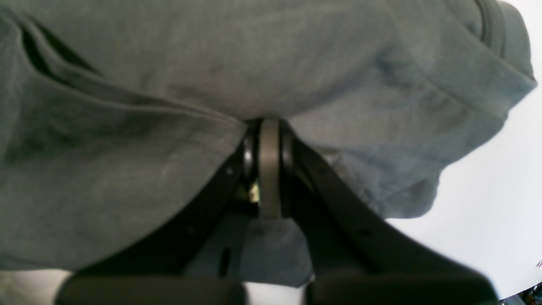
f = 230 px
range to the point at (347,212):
6.3 centimeters
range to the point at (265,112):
11.1 centimeters
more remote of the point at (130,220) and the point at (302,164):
the point at (130,220)
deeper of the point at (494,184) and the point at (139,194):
the point at (494,184)
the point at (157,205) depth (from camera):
11.6 centimeters
